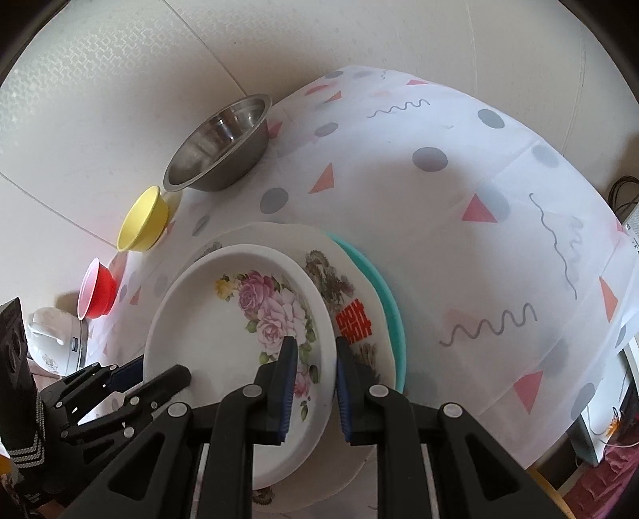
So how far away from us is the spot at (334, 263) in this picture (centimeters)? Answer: 13
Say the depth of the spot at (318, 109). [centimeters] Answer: 26
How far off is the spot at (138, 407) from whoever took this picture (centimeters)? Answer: 9
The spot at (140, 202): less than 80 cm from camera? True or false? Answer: true
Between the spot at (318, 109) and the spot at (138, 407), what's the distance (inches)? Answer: 14
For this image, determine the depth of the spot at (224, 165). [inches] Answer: 9
